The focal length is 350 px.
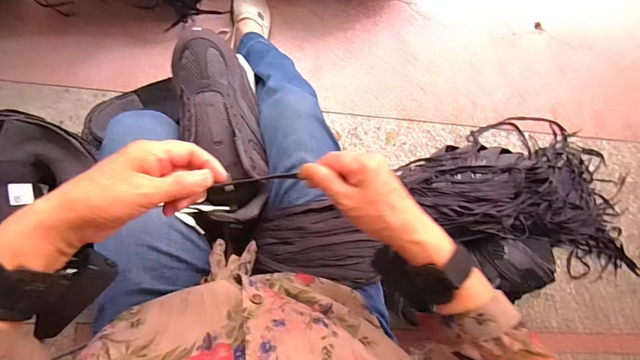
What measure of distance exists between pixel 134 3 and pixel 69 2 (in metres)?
0.17

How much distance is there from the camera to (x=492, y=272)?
727mm

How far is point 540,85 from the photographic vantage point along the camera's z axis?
95.0 cm

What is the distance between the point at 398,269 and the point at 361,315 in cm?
7.6

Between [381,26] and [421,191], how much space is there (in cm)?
44.2

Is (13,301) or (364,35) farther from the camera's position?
(364,35)

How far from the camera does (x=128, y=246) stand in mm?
407

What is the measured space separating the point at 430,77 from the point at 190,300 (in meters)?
0.80

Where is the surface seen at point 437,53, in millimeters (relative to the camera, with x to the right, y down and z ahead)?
(304, -329, 906)

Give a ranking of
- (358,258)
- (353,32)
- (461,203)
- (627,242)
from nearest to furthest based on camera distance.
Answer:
(358,258), (461,203), (353,32), (627,242)

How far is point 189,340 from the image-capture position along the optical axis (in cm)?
29.3

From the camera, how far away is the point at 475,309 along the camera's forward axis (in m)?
0.28

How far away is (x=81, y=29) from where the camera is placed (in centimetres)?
80.3

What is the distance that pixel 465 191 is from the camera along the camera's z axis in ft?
2.37

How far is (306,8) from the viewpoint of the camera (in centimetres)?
88.3

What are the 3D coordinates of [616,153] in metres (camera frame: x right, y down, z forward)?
(0.825, -0.075, 0.973)

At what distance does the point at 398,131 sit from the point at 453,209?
26.5 centimetres

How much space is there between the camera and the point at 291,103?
1.524 feet

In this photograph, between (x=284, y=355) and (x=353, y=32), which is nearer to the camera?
(x=284, y=355)

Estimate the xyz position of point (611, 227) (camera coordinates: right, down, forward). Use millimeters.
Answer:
(809, 131, 970)

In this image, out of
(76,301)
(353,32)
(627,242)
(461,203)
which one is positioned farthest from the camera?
(627,242)

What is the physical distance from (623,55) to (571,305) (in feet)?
2.34
